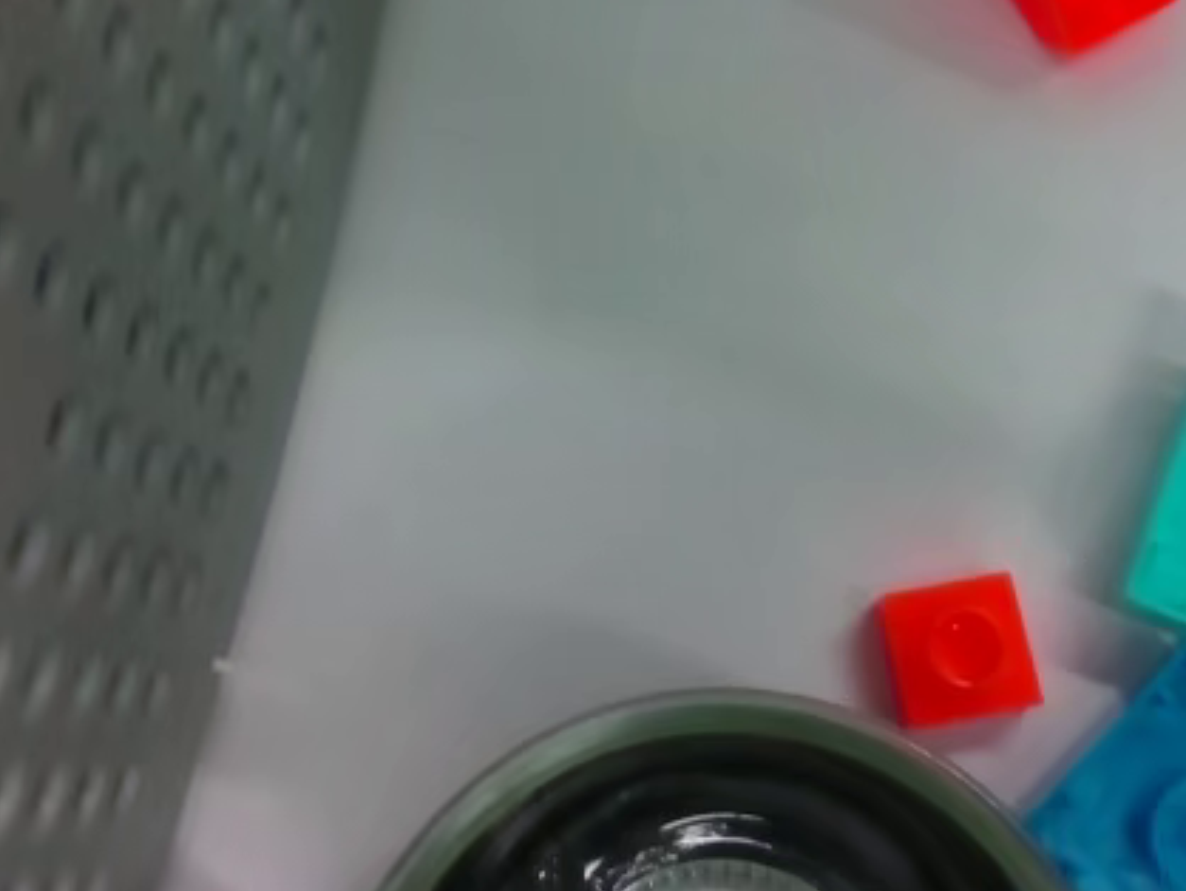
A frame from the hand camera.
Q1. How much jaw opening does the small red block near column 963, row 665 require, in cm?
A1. Around 1.5 cm.

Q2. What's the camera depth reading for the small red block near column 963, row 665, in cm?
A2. Around 19.9 cm.

